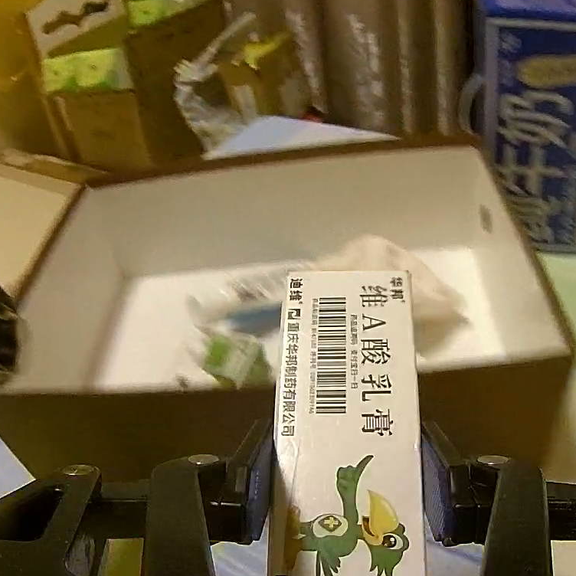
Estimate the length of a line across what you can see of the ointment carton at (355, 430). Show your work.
True size ≈ 3.4 cm
Endpoints: (274, 434), (419, 427)
Size in the image = √((419 − 274)² + (434 − 427)²) = 145 px
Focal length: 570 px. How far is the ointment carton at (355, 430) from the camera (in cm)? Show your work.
Depth = focal length × true size ÷ size in the image = 570 × 3.4 ÷ 145 = 13.4 cm
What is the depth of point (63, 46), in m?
1.199
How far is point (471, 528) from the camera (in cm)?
9.6
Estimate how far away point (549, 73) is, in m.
0.394
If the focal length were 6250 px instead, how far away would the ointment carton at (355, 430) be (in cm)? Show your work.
Depth = focal length × true size ÷ size in the image = 6250 × 3.4 ÷ 145 = 146.6 cm
